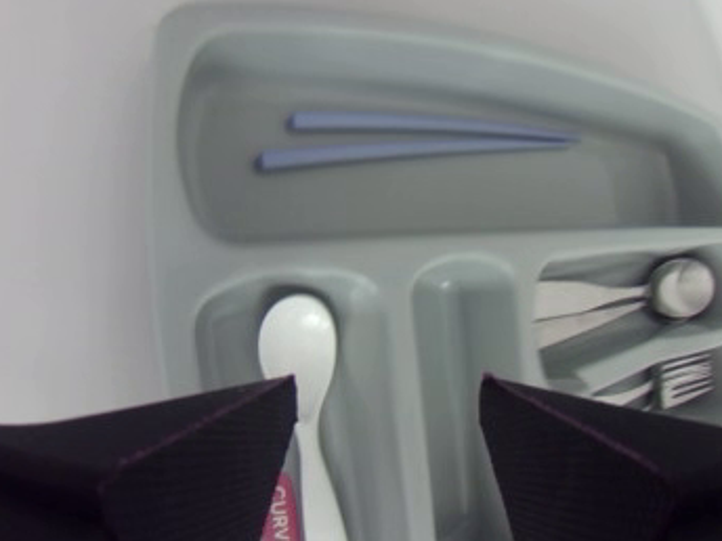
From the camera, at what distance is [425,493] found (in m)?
0.141

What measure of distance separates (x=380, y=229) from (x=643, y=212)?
206mm

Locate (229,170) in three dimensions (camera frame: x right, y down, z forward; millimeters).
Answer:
(-47, -35, 164)

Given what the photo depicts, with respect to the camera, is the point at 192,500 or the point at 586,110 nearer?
the point at 192,500

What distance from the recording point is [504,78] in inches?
7.51

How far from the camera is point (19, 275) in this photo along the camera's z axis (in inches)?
5.14

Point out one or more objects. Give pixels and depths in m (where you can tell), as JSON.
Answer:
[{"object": "organizer", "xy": [194, 162]}, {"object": "white spoon", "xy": [309, 407], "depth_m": 0.159}]

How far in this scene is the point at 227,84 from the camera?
16.2 cm

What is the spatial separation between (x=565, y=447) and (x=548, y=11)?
11.58 inches

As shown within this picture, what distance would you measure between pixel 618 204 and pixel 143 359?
272mm

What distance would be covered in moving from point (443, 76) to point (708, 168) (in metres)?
0.228

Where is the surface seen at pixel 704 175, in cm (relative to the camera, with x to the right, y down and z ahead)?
(24.4, -6.8, 27.2)

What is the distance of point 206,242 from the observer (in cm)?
12.7

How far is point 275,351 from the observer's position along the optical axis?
153 mm

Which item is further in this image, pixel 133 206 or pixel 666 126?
pixel 666 126

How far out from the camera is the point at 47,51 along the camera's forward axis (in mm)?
137

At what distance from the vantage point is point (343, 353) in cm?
16.0

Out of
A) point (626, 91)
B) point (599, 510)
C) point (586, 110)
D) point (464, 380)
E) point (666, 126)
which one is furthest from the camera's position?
point (666, 126)
